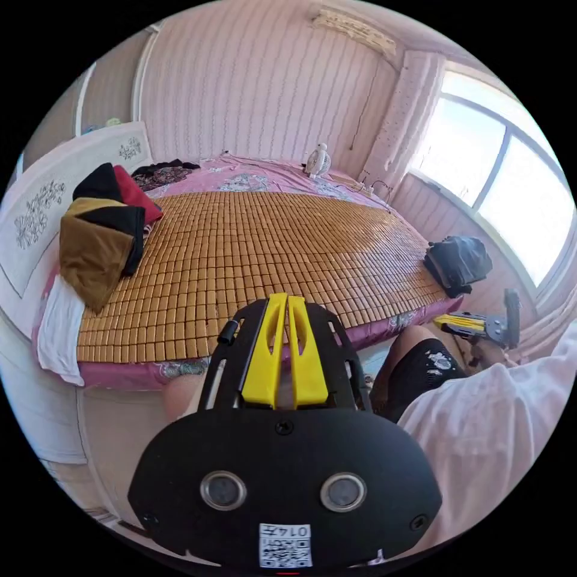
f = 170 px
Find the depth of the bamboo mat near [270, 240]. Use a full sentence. From the viewpoint of this photo, the bamboo mat near [270, 240] is 54.9 cm away.
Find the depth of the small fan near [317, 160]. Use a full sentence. From the viewpoint of this photo, the small fan near [317, 160] is 106.1 cm away.
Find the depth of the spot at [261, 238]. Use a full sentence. From the viewpoint of this photo, the spot at [261, 238] is 54.6 cm away.
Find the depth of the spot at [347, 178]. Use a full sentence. From the viewpoint of this photo, the spot at [347, 178] is 147.8 cm away.
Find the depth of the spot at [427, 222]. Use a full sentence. From the viewpoint of this photo, the spot at [427, 222] is 129.9 cm away.
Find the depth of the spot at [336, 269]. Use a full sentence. From the viewpoint of this photo, the spot at [336, 269] is 52.4 cm away.
